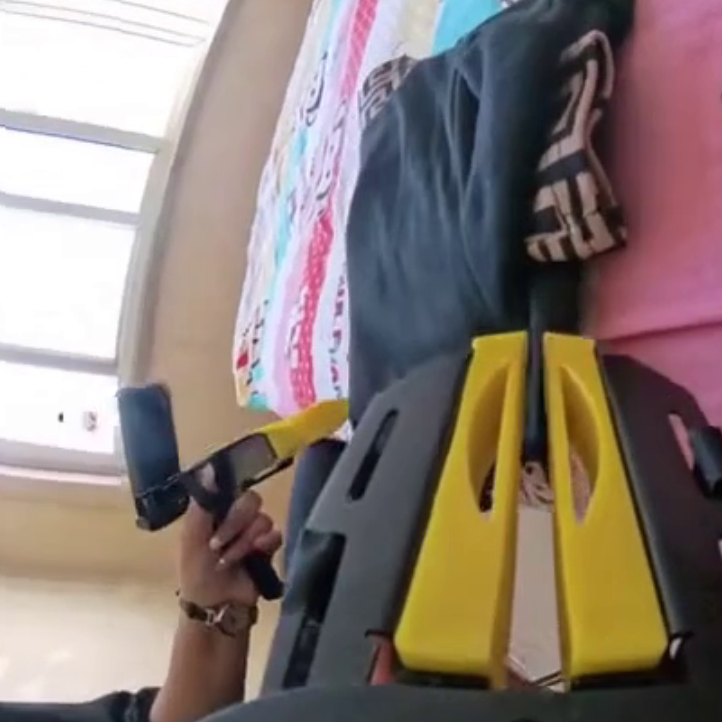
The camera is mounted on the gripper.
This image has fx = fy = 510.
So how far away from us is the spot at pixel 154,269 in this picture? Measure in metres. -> 1.643 metres.
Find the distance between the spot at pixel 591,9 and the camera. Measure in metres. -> It's about 0.190 metres away.
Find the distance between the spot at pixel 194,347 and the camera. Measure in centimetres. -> About 166.1 centimetres from the camera.
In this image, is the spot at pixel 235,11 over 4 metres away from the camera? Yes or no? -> no
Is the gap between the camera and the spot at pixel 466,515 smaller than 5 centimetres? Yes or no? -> no
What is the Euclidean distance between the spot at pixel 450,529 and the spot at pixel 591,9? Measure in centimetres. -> Somewhere around 24.4 centimetres.
